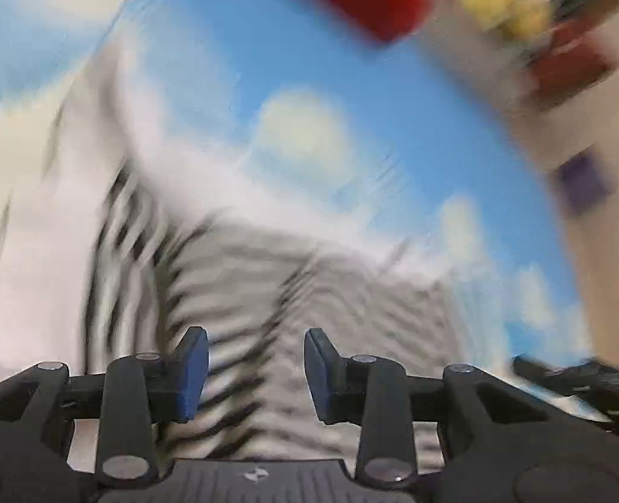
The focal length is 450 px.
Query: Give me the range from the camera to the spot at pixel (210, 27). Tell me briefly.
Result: Estimated at 459mm.
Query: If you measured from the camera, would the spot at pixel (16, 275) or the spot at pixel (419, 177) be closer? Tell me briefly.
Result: The spot at pixel (16, 275), I think.
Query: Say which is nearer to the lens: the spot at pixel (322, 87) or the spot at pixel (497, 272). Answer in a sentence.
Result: That's the spot at pixel (322, 87).
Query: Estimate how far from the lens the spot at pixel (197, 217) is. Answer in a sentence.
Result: That's 318mm.
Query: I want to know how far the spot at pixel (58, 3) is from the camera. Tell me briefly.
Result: About 312mm.
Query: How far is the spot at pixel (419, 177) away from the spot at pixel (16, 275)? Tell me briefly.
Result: approx 558mm
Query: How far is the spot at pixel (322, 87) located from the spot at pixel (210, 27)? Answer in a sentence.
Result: I'd say 177mm.
